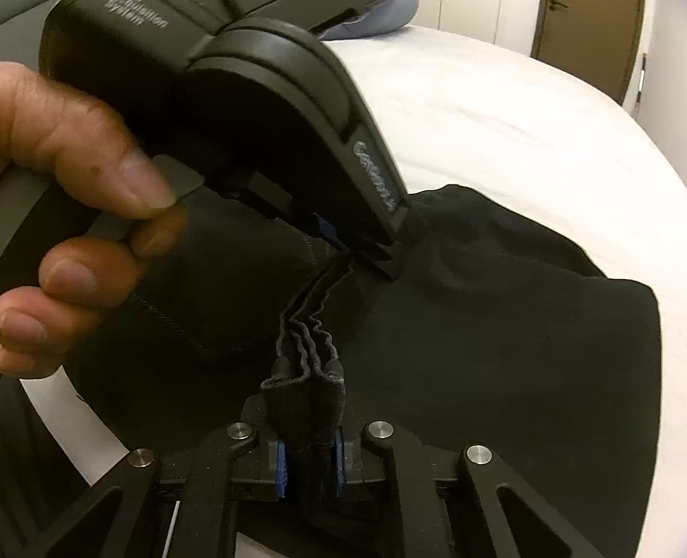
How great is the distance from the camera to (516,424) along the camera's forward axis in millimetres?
114

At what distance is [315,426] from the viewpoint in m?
0.073

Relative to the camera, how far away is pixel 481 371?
0.427 feet

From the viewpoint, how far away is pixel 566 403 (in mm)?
116

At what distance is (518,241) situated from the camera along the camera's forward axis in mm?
172

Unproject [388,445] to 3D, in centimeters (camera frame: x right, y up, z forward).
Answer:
(1.1, -3.9, 6.8)

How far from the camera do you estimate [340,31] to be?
0.717m

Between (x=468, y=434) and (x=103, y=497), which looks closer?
(x=103, y=497)

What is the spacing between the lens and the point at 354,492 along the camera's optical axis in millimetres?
61

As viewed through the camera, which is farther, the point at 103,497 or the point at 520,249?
the point at 520,249

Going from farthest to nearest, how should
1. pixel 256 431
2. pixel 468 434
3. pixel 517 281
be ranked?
pixel 517 281, pixel 468 434, pixel 256 431

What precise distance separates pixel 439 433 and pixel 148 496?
0.106 metres

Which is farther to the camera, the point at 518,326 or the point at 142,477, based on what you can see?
the point at 518,326

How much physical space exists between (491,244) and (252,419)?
0.156 m

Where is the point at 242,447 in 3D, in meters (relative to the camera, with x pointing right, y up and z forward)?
(-0.023, -0.039, 0.064)

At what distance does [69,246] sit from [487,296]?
0.175 metres

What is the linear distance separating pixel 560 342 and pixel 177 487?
16.8 centimetres

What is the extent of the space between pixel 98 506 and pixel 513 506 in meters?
0.088

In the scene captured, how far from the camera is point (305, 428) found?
0.071 m

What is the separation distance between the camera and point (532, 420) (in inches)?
4.50

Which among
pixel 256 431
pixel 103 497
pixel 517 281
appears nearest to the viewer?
pixel 103 497

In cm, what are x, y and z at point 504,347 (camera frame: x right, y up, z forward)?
(7.7, -3.2, 13.7)

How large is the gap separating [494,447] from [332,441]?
3.18 inches
